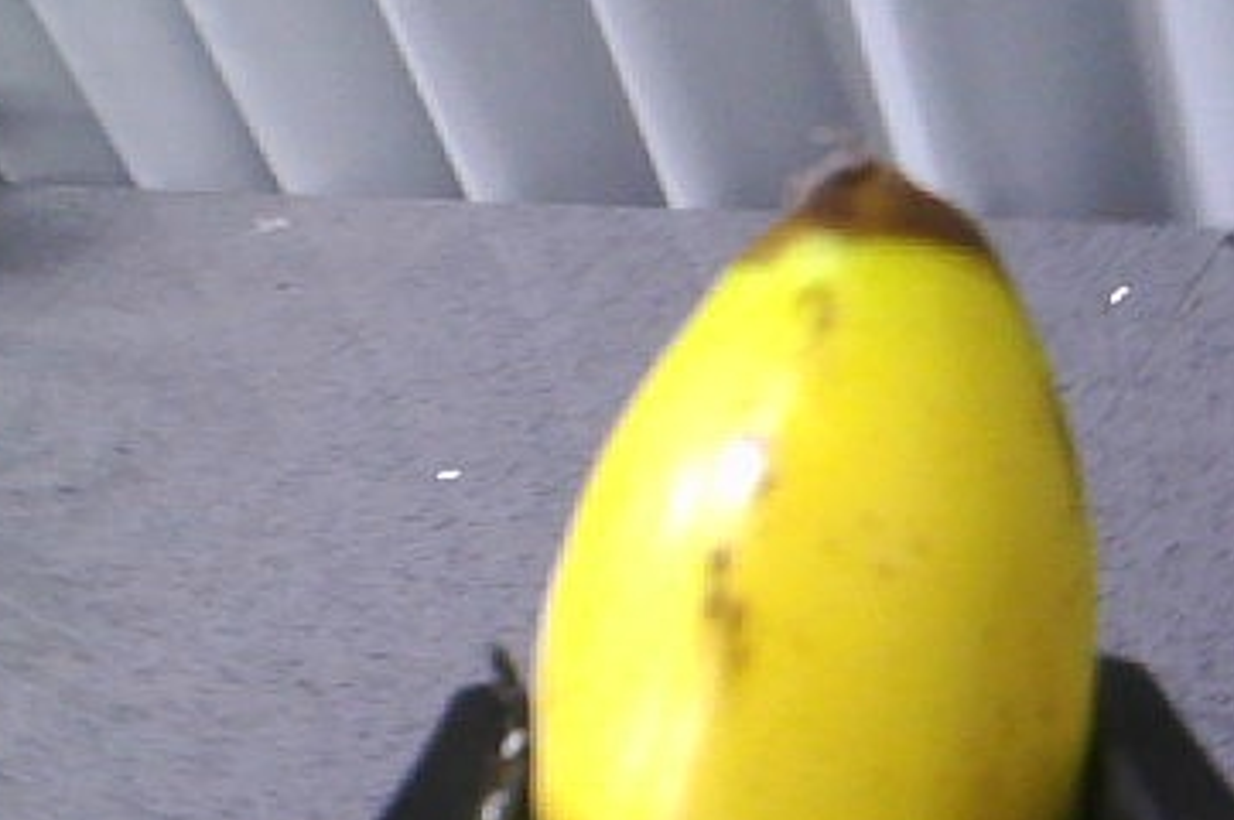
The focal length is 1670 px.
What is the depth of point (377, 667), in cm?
58.0
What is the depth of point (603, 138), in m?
0.814
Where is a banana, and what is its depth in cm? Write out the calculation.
Position in the image: (818, 661)
Edge pixels: (538, 666), (1091, 701)
Span in the image = sqrt((1091 - 538)**2 + (701 - 666)**2) = 554 px
Actual span ~ 3.1 cm
Depth = focal length * actual span / span in the image = 1670 * 3.1 / 554 = 9.3 cm
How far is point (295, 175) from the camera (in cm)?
96.6
